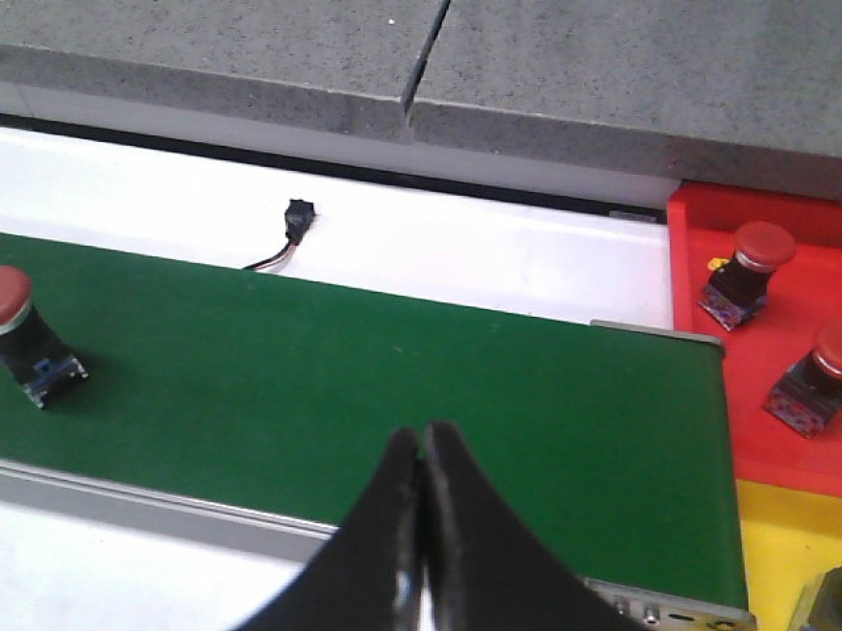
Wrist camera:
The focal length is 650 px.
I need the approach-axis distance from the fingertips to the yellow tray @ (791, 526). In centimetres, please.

21.2 centimetres.

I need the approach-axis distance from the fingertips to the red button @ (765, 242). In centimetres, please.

31.0 centimetres.

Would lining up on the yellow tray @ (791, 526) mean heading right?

Yes.

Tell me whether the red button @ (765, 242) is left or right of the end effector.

Right.

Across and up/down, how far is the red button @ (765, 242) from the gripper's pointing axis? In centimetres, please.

21.8 centimetres right, 4.2 centimetres down.

